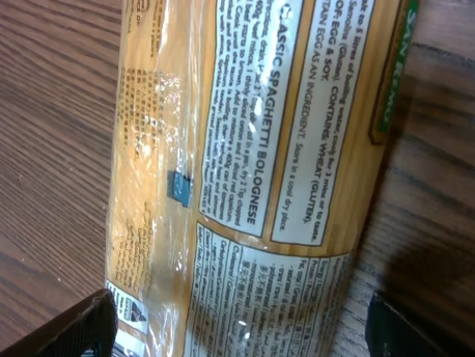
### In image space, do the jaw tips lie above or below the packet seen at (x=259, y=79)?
The jaw tips appear below the packet seen at (x=259, y=79) in the image.

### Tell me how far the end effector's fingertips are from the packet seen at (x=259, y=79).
My estimate: 6.2 cm.

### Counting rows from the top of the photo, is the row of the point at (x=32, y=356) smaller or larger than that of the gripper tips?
The row number is larger for the point at (x=32, y=356).

